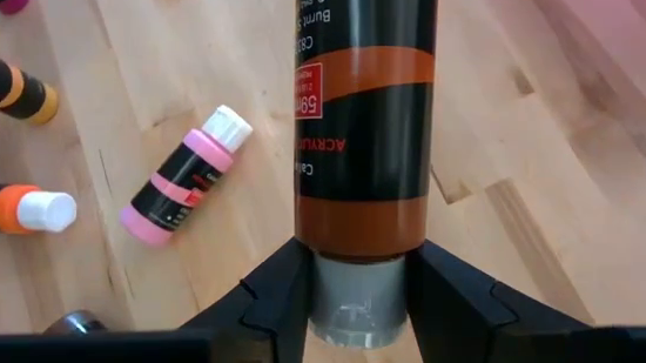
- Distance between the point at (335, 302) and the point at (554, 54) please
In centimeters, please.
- Just about 25.4 centimeters.
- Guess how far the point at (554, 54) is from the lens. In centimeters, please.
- The depth is 25.6 centimeters.
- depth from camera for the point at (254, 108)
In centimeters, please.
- It's 27.6 centimeters away.
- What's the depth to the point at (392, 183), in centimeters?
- Depth: 8.3 centimeters.
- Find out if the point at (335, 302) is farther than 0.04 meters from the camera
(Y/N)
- Y
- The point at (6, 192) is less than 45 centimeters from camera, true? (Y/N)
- Y
